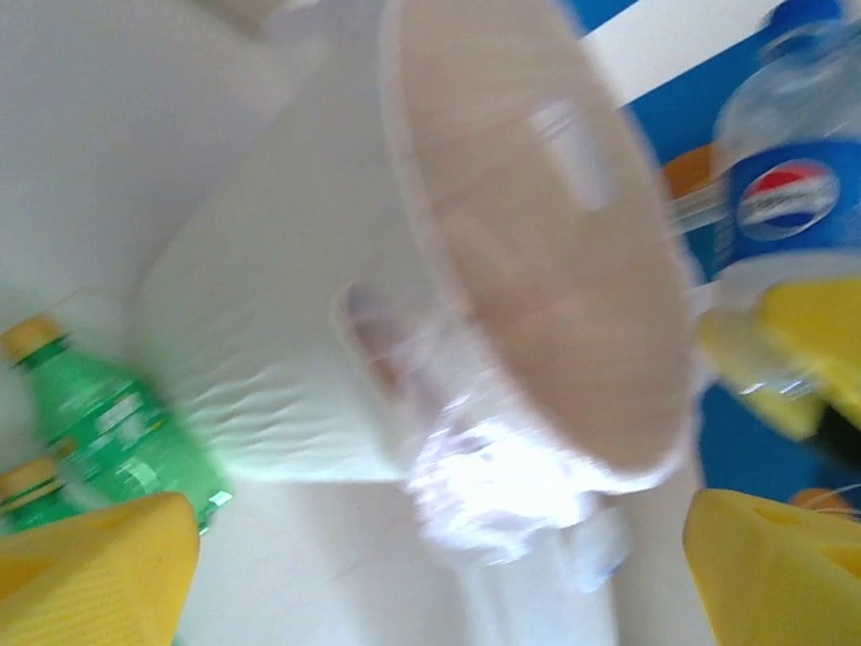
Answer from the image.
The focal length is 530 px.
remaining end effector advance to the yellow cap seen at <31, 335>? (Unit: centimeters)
19.2 centimeters
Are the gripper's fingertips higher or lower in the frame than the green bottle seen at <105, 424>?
Lower
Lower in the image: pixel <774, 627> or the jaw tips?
Pixel <774, 627>
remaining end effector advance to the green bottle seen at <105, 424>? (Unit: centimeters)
17.2 centimeters
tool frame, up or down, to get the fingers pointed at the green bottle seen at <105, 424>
Down
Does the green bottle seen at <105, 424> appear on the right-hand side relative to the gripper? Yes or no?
No
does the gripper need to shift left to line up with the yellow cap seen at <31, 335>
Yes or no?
Yes
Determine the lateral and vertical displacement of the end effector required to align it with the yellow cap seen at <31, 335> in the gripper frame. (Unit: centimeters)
Left by 22.9 centimeters and down by 6.3 centimeters
